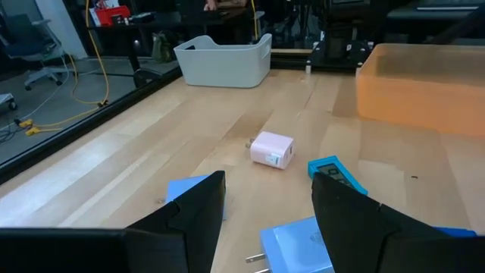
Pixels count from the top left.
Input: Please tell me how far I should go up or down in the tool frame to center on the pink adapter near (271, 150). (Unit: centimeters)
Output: down by 5.6 centimeters
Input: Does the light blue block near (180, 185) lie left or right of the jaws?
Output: left
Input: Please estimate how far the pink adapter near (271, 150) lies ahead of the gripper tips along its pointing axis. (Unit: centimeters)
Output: about 17.2 centimeters
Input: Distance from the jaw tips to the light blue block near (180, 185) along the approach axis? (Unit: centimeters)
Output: about 12.4 centimeters
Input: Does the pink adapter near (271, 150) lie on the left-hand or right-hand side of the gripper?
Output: right
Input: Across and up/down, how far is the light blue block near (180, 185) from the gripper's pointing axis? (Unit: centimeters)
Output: left by 7.6 centimeters / down by 7.6 centimeters
